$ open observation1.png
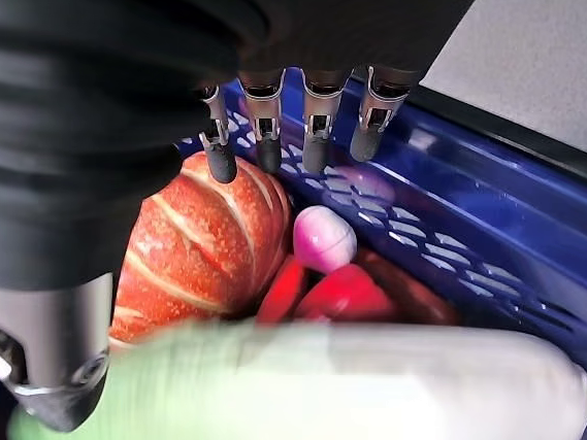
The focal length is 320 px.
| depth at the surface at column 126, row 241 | 0.068 m |
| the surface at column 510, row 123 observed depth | 0.137 m |
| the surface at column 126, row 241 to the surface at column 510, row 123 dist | 0.148 m |
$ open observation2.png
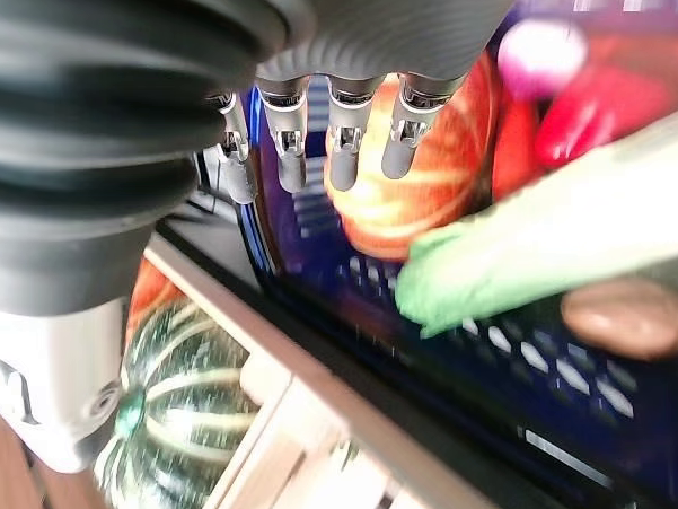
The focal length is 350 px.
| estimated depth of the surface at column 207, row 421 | 0.278 m |
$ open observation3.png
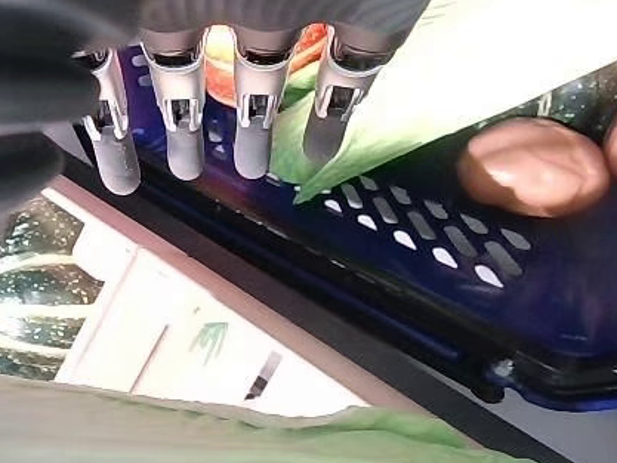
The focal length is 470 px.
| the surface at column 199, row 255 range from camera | 0.292 m |
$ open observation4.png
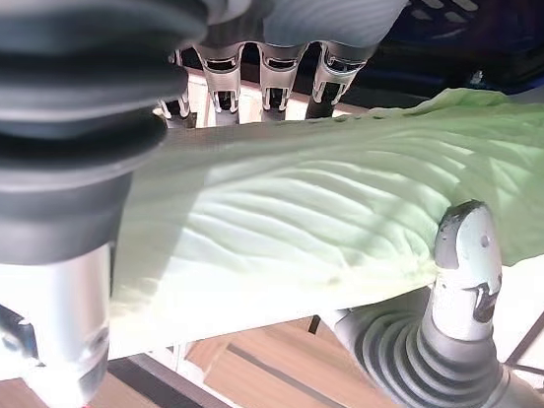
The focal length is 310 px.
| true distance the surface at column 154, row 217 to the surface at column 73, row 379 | 0.046 m |
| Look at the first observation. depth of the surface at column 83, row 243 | 0.055 m |
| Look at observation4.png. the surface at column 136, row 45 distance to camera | 0.052 m |
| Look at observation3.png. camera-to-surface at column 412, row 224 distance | 0.335 m |
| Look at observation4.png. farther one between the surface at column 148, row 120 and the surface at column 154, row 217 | the surface at column 154, row 217 |
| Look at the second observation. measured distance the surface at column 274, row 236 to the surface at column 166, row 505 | 0.271 m |
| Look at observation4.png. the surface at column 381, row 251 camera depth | 0.106 m |
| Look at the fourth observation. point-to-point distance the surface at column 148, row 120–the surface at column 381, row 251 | 0.083 m |
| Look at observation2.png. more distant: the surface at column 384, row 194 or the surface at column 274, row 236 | the surface at column 274, row 236 |
